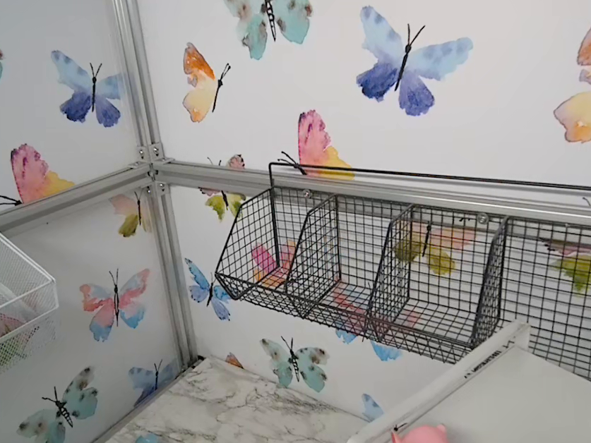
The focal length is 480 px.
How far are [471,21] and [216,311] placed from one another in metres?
0.640

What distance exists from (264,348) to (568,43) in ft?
2.106

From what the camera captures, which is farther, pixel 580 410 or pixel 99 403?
pixel 99 403

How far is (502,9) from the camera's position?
1.720ft

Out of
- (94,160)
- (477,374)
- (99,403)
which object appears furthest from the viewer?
(99,403)

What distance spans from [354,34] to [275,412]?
1.925ft

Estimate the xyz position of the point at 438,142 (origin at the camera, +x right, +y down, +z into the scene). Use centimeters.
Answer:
(17.5, -8.8, 60.1)

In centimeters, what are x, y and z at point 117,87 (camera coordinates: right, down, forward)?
(-30.6, -21.2, 81.5)

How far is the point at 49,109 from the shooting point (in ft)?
2.388

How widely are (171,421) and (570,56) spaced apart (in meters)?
0.768

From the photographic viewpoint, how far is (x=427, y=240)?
63.1cm

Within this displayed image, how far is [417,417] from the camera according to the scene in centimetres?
33.4

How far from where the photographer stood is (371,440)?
299 millimetres

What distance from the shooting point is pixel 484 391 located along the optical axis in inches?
14.50

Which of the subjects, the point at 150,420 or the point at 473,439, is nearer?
the point at 473,439

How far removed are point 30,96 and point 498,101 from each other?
0.642 meters

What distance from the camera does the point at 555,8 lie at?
500 millimetres

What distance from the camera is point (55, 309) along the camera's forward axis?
1.873 feet

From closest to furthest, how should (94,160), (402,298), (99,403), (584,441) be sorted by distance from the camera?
1. (584,441)
2. (402,298)
3. (94,160)
4. (99,403)

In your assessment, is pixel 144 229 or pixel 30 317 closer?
pixel 30 317

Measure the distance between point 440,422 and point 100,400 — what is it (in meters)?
0.724

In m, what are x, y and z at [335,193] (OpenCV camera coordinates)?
(0.054, -0.033, 0.667)

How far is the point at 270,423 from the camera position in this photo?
31.67 inches
